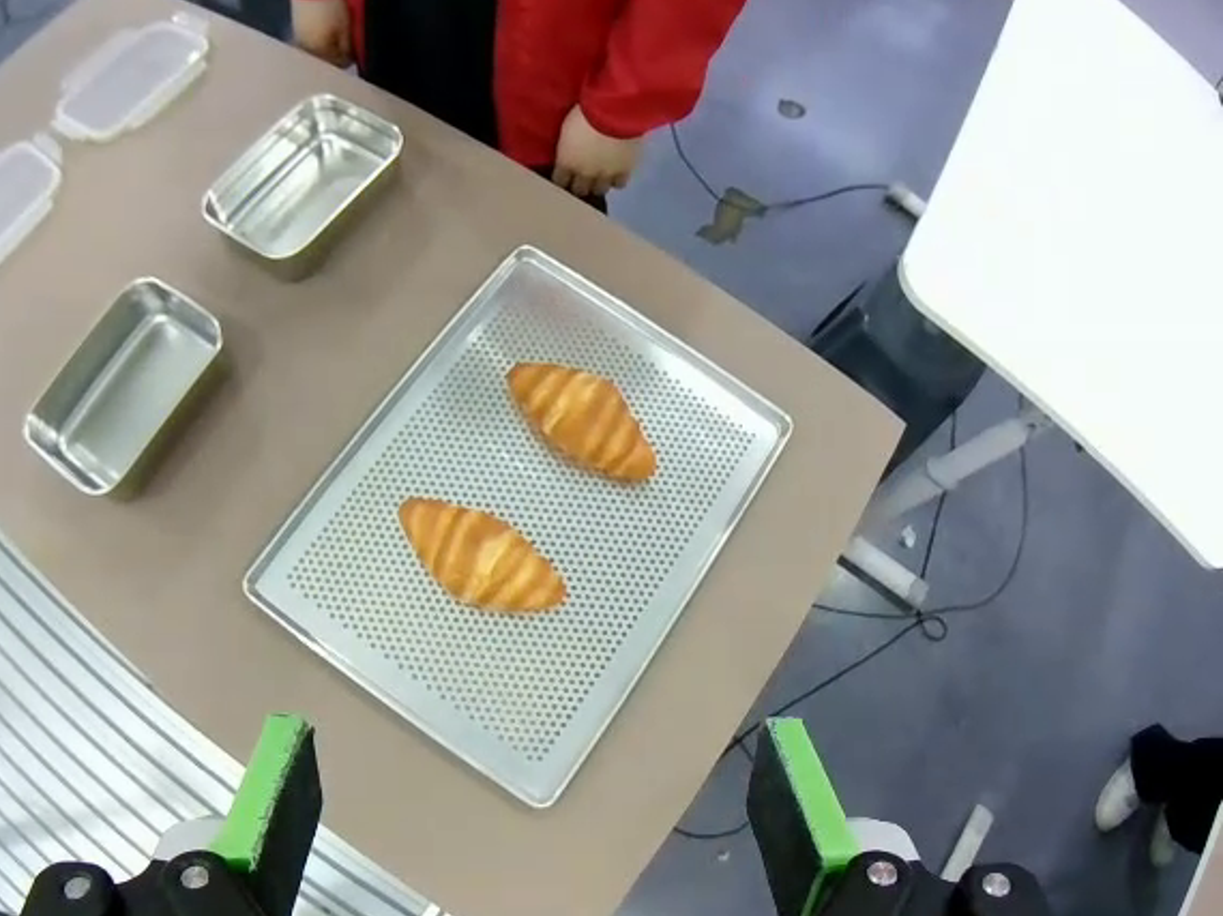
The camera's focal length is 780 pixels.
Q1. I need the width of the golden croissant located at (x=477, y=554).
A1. roughly 0.069 metres

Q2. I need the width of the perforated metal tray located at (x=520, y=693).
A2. roughly 0.307 metres

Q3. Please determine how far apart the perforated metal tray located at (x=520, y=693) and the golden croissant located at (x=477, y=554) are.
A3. roughly 0.120 metres

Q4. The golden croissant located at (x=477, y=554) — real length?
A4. roughly 0.131 metres

